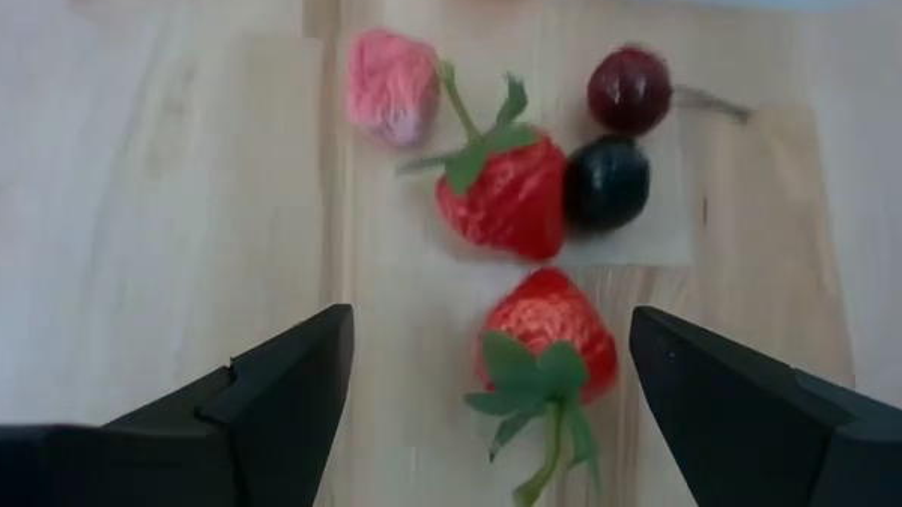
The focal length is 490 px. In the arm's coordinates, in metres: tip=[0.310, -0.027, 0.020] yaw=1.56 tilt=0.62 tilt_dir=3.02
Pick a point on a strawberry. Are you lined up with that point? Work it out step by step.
Strawberry: pixel (550, 331)
Going straight down, the gripper lands at: (495, 326)
Gap right in the picture ≈ 0.010 m
Gap up in the picture ≈ -0.002 m
Picture right, in the arm's axes = (cos(yaw), sin(yaw)) = (cos(1.56), sin(1.56)) = (0.011, 1.000)
Picture up, in the arm's axes = (-sin(yaw), cos(yaw)) = (-1.000, 0.011)
Move = gap right × picture right + gap up × picture up = 0.010 × (0.011, 1.000) + (-0.002) × (-1.000, 0.011) = (0.002, 0.010) m
New position = tip + move = (0.310, -0.027) + (0.002, 0.010) = (0.312, -0.017) m
Length of the move = √(0.002² + 0.010²) = 0.010 m
Lined up (within 0.02 m)? 0.010 < 0.02, so yes
